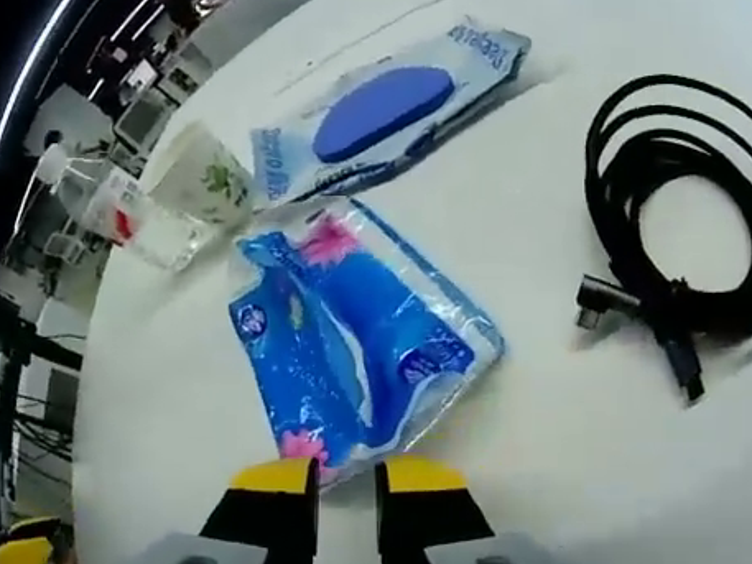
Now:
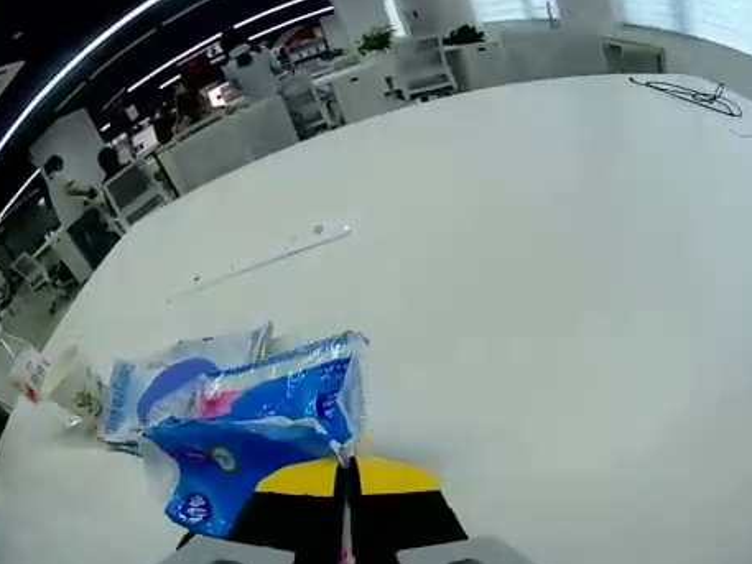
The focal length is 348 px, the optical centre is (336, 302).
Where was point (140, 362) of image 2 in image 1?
[287, 120]
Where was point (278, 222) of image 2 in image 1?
[378, 5]
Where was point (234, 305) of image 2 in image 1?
[385, 46]
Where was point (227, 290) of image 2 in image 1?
[363, 47]
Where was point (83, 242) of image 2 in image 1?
hidden
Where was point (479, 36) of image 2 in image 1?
out of view
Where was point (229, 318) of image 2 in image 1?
[389, 52]
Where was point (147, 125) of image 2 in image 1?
[140, 60]
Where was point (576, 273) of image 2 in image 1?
out of view
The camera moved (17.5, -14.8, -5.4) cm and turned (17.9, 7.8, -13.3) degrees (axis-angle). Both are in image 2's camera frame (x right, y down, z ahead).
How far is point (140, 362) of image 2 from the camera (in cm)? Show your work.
In image 1: (287, 120)
Lens distortion: too large to triangulate
Estimated depth: about 35.9 cm
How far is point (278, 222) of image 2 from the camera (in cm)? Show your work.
In image 1: (378, 5)
Lens distortion: too large to triangulate
Estimated depth: about 53.2 cm
